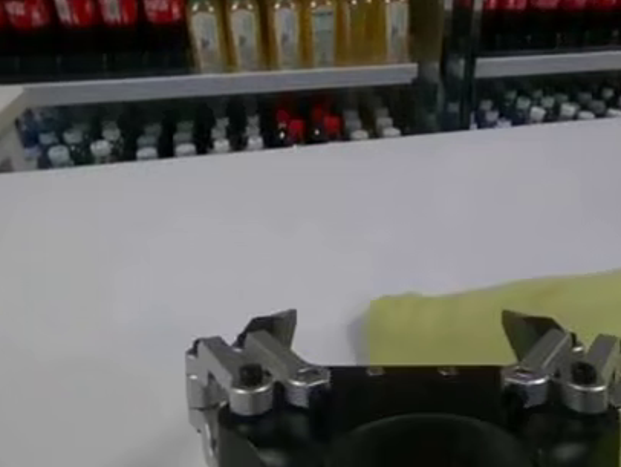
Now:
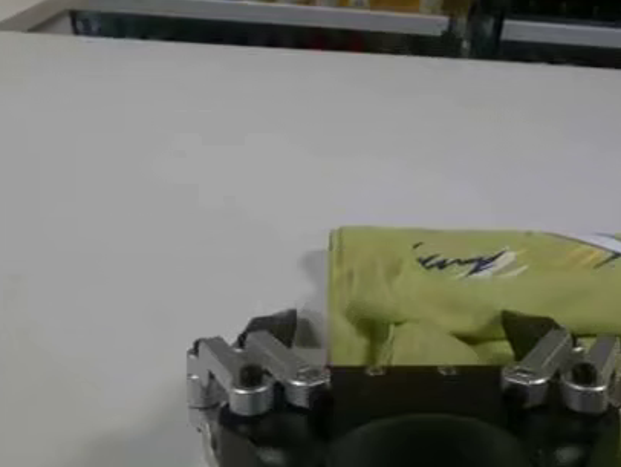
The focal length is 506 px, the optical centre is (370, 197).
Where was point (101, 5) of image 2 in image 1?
[45, 99]
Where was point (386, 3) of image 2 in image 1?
[352, 58]
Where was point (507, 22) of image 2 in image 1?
[478, 61]
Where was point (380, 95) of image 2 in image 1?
[400, 199]
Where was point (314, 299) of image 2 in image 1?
out of view
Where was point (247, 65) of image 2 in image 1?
[241, 180]
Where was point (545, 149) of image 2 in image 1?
[600, 244]
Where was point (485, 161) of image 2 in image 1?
[546, 276]
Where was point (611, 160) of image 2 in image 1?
out of view
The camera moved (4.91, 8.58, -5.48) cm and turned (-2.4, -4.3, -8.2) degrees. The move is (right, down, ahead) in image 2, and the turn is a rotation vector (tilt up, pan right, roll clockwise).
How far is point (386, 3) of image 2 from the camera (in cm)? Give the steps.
Same point in image 1: (352, 58)
Lens distortion: small
Without the rotation = (352, 58) rotated by (2.4, 4.3, 8.2) degrees = (412, 36)
Disparity in y = 36 - 3 = 33 px
Pixels from centre = 36 - 197 = -161 px
Depth = (focal length × move down - pixels from centre × move ahead) / disparity = (506 × 8.58 - (-161) × (-5.48)) / 33 = (4341.48 - 882.28) / 33 = 3459.2 / 33 = 104.8 cm
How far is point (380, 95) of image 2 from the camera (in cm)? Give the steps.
Same point in image 1: (400, 199)
Lens distortion: small
Without the rotation = (400, 199) rotated by (2.4, 4.3, 8.2) degrees = (439, 185)
Disparity in y = 185 - 95 = 90 px
Pixels from centre = 185 - 197 = -12 px
Depth = (focal length × move down - pixels from centre × move ahead) / disparity = (506 × 8.58 - (-12) × (-5.48)) / 90 = (4341.48 - 65.76) / 90 = 4275.72 / 90 = 47.5 cm
